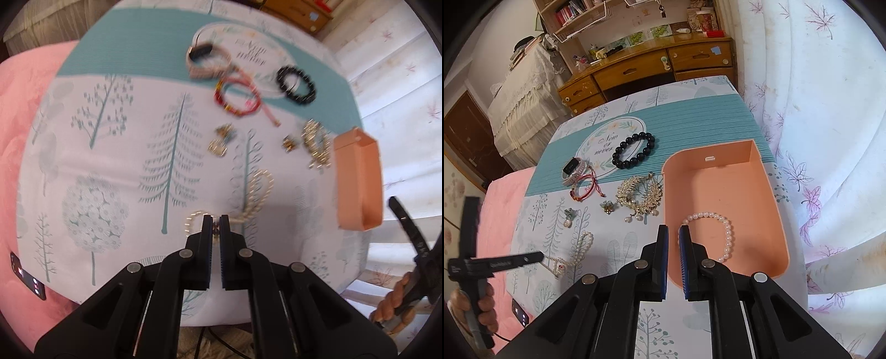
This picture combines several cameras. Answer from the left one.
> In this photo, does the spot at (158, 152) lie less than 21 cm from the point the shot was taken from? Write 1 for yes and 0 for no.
1
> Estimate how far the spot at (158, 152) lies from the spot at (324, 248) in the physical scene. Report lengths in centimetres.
~26.5 cm
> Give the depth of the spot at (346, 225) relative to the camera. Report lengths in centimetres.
~18.9 cm
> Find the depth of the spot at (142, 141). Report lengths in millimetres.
~164 mm
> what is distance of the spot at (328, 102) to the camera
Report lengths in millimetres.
~269 mm
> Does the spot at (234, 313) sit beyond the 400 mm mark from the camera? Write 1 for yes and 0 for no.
0
